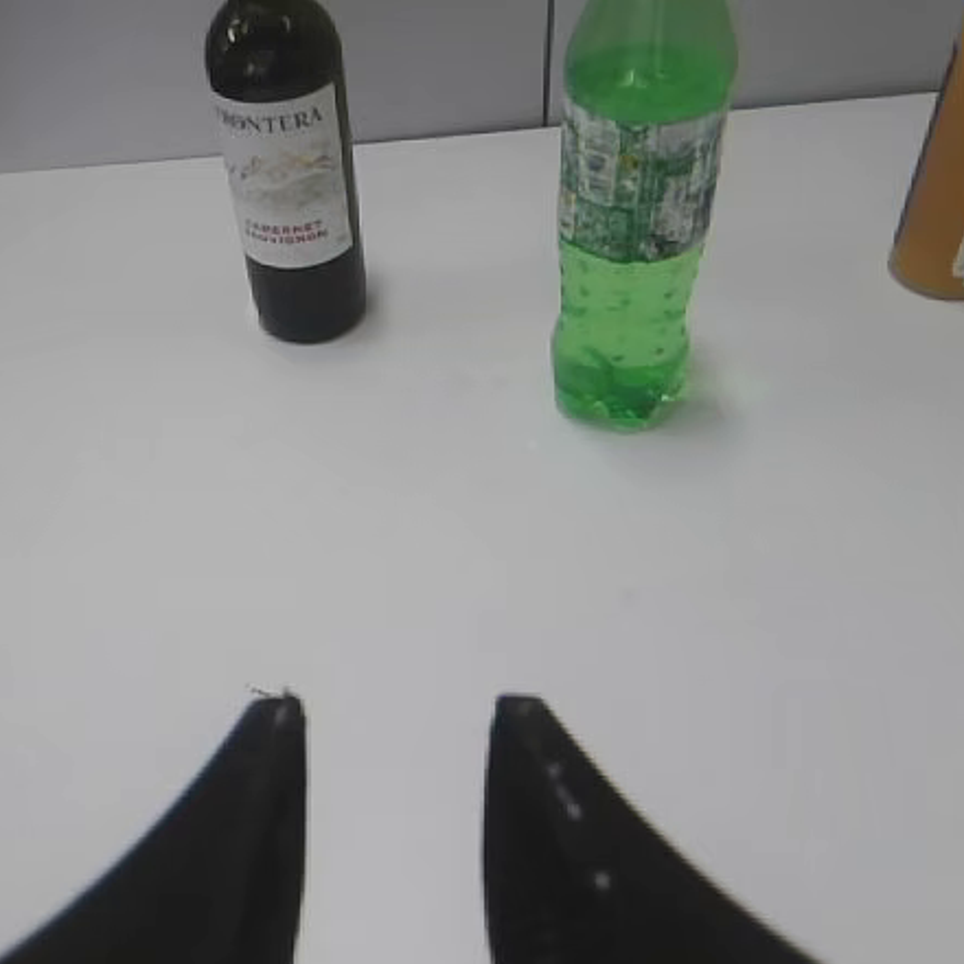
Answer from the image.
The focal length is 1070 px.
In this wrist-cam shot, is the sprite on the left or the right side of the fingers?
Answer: right
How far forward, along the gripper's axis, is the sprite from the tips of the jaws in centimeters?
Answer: 31.5 cm
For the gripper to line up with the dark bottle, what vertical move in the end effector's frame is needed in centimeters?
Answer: 3.7 cm up
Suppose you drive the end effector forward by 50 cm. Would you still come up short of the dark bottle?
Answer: no
